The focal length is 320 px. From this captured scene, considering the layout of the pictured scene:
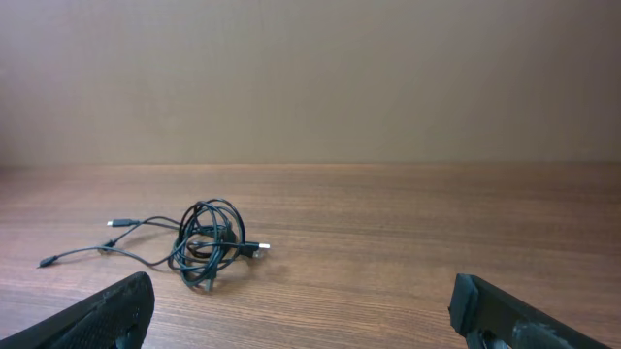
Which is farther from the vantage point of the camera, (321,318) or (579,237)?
(579,237)

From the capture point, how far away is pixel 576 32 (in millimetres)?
457

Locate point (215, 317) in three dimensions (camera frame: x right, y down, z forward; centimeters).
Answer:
(-9.3, 14.6, 31.7)

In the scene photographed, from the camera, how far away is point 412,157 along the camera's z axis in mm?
600

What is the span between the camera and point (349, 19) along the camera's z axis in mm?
512

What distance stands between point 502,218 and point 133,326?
17.79 inches

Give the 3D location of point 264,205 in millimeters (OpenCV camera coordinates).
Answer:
(-70, 51, 514)

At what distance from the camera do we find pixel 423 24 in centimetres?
49.3

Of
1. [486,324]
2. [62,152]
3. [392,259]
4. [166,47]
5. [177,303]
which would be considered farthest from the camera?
[62,152]

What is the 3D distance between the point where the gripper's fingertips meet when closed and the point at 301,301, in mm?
251

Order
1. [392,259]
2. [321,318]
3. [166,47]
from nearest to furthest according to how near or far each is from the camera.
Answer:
[321,318] < [392,259] < [166,47]

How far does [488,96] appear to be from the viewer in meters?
0.52

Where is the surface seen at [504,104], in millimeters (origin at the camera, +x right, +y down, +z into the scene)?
(329, -116, 522)

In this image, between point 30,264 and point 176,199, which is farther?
point 176,199

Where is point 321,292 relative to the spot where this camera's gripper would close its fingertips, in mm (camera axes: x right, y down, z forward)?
(15, 91, 239)

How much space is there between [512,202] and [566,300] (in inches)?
7.10

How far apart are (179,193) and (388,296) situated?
42.3 cm

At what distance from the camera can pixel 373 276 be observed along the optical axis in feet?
1.14

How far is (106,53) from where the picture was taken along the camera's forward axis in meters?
0.64

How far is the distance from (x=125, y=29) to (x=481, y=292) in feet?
2.38

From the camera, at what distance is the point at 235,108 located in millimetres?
630

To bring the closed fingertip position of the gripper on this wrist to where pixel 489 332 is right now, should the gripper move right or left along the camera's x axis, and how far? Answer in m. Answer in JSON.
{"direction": "right", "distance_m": 0.047}

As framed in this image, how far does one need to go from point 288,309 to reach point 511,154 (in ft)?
1.59

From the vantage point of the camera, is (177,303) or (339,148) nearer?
(177,303)

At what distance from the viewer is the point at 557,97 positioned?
501mm

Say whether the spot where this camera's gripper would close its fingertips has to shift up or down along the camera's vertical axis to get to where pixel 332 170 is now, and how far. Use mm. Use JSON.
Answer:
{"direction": "up", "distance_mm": 42}

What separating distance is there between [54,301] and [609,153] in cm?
83.6
